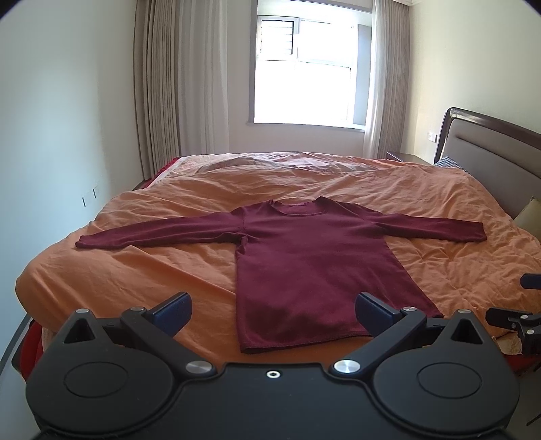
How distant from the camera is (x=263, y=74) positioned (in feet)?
8.979

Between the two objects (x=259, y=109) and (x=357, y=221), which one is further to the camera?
(x=259, y=109)

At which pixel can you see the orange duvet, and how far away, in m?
(152, 271), 0.458 m

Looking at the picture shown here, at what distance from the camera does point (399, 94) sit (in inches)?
94.13

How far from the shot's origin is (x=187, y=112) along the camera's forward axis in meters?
2.528

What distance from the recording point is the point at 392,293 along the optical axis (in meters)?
0.482

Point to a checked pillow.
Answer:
(450, 162)

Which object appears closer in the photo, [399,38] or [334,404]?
[334,404]

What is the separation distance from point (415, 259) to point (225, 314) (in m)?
0.493

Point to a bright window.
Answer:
(311, 68)

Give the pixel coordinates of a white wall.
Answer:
(51, 135)

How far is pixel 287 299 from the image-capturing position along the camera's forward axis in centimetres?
44.2

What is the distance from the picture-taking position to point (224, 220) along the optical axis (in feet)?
2.301

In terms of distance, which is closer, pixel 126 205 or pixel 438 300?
pixel 438 300

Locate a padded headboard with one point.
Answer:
(490, 159)

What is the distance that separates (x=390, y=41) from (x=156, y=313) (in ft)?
10.884

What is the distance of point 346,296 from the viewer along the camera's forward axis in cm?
47.0

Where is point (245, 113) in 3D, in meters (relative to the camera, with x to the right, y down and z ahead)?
(-0.316, -1.401, 2.666)

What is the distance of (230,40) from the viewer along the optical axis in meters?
2.184

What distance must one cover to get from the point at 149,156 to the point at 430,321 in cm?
319.1

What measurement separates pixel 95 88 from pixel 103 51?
412 millimetres

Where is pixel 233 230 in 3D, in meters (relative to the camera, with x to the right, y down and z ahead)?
(-0.104, -0.011, 0.658)
